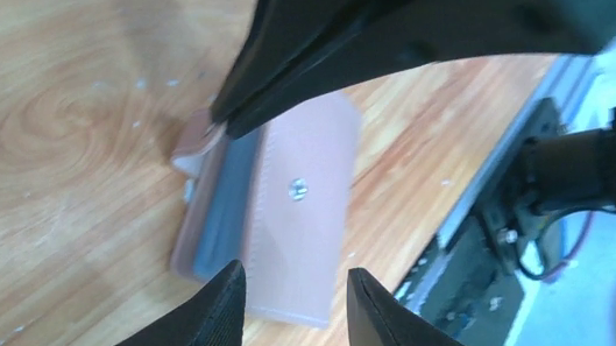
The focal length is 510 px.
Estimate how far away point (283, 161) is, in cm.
20.1
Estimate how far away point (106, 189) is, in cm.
18.2
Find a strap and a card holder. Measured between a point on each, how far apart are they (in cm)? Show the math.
Strap: at (193, 157), depth ≈ 20.4 cm
Card holder: at (264, 216), depth ≈ 19.1 cm
Difference across the image ≈ 3.8 cm
Depth difference = 20.4 − 19.1 = 1.3 cm
Total distance = √(difference across the image² + depth difference²) = √(3.8² + 1.3²) = 4.0 cm
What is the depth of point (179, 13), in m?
0.209
